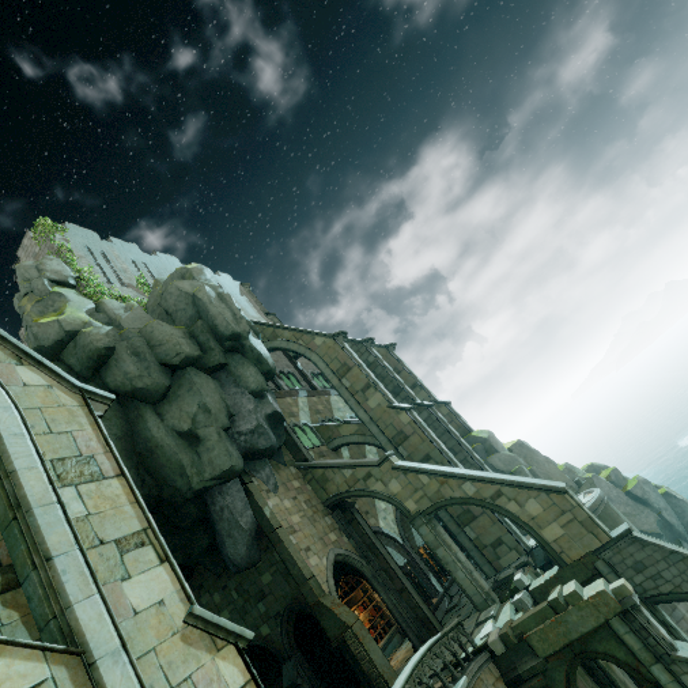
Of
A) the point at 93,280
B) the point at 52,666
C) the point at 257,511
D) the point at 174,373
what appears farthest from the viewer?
the point at 93,280

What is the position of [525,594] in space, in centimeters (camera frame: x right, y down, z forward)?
(728, 1016, 1713)

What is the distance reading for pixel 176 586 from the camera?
8000mm

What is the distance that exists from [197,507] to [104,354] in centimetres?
788

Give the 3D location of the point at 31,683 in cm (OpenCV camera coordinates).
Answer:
(-430, 468, 560)

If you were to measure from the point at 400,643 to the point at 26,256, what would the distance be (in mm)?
31823

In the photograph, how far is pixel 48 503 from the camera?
24.5 ft

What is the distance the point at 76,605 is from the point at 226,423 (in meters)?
13.4

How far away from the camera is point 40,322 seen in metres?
19.6

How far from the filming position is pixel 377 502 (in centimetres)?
2575

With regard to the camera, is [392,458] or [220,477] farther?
[392,458]

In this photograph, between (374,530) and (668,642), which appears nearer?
(668,642)

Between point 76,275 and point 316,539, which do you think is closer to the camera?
point 316,539

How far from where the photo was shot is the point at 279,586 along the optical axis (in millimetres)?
18019

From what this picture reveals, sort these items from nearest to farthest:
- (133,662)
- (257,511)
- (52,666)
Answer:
(52,666) < (133,662) < (257,511)

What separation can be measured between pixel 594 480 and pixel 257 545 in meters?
24.6

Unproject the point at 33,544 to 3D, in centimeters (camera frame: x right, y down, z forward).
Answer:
(-520, 337, 694)

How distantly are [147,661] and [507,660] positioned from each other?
12259 millimetres

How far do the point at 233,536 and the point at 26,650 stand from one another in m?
13.1

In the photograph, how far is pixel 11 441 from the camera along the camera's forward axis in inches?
311

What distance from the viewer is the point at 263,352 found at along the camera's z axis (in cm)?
2268

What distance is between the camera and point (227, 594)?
1926 centimetres

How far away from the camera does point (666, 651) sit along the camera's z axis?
12.0 m
